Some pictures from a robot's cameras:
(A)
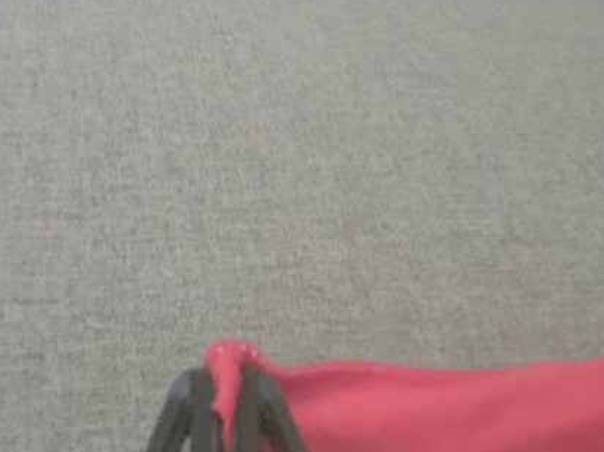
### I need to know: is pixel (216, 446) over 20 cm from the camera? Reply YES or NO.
NO.

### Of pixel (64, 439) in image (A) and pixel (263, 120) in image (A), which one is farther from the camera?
Pixel (263, 120) in image (A) is deeper.

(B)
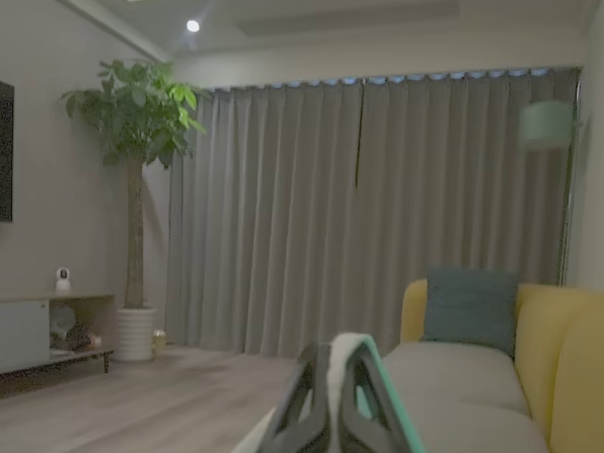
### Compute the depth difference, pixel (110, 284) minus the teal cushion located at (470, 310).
99.9 cm behind.

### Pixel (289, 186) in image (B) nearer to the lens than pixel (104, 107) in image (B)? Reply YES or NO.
NO.

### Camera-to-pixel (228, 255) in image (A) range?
Around 15.6 cm.

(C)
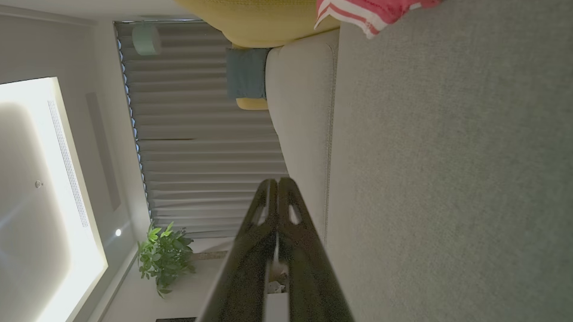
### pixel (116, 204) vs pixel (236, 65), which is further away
Pixel (116, 204) is further.

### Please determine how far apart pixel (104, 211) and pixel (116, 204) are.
~30.0 cm

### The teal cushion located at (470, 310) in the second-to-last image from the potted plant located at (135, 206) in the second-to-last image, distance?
Straight line: 239.2 cm.

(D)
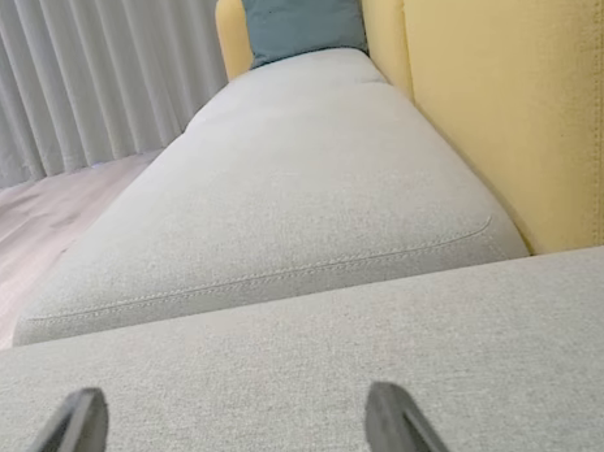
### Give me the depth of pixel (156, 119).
The camera is 386.5 cm from pixel (156, 119).

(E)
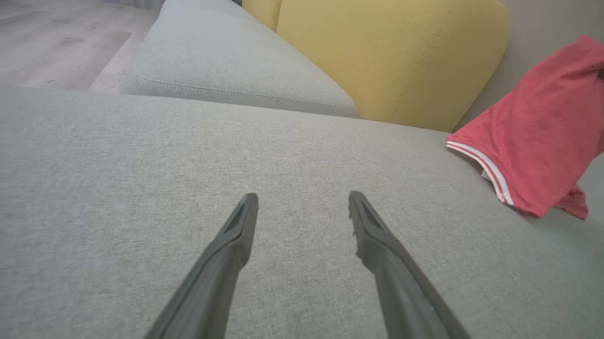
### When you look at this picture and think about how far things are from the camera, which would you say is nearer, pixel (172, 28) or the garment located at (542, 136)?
It's the garment located at (542, 136).

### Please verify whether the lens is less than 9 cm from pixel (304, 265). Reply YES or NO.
NO.

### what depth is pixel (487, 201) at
About 28.6 cm.

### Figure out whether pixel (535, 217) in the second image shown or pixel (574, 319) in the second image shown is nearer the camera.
pixel (574, 319) in the second image shown

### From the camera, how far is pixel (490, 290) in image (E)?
About 18.0 cm.

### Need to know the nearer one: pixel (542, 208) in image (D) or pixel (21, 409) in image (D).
I'd say pixel (21, 409) in image (D).

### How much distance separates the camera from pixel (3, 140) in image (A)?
Maybe 16.9 cm.

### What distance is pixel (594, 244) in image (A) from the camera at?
I'd estimate 18.2 cm.

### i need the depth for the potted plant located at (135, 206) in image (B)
Around 362.9 cm.

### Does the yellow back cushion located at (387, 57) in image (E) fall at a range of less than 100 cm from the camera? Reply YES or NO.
YES.

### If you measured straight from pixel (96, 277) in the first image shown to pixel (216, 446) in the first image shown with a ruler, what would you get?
It's about 7.1 cm.

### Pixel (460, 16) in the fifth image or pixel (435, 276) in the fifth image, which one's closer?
It looks like pixel (435, 276) in the fifth image is nearer.

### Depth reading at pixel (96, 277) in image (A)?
It's roughly 14.5 cm from the lens.

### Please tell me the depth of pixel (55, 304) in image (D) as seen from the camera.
It's about 67.3 cm away.

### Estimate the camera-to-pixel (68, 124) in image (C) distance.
276.9 cm or so.

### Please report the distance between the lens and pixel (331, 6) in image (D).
The camera is 274.7 cm from pixel (331, 6) in image (D).

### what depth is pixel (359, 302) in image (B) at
364.7 cm or so.

